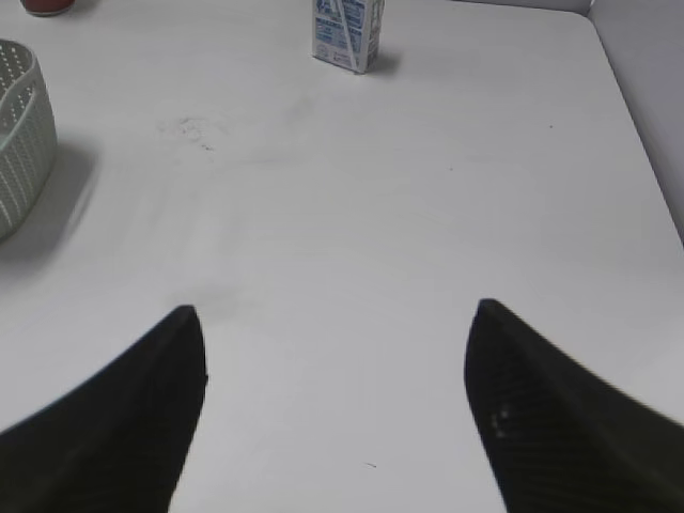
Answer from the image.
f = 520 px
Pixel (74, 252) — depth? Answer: The range from the camera to pixel (74, 252) is 38.8 centimeters.
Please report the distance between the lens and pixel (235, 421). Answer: The z-distance from the camera to pixel (235, 421) is 31.6 centimeters.
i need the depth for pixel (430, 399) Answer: Pixel (430, 399) is at a depth of 33.2 centimeters.
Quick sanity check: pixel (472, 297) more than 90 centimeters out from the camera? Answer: no
